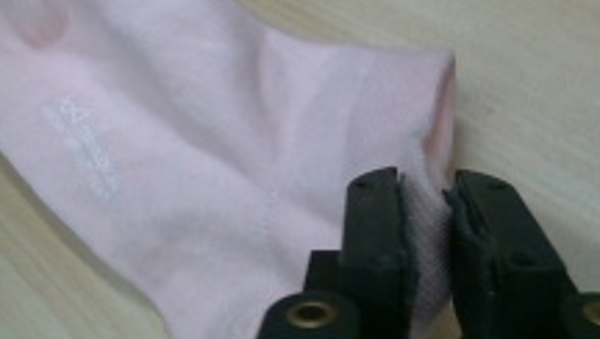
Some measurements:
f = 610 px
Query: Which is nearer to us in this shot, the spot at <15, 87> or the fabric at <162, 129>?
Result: The fabric at <162, 129> is in front.
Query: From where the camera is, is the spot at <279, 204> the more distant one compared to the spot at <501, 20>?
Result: no
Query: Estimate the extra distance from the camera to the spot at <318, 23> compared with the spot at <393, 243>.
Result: It's 9.9 centimetres deeper.
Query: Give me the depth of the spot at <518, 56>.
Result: Somewhere near 14.9 centimetres.
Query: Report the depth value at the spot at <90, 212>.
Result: It's 15.6 centimetres away.
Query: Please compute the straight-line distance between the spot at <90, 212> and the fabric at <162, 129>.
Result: It's about 2.7 centimetres.
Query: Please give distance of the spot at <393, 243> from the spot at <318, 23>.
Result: I'd say 11.2 centimetres.
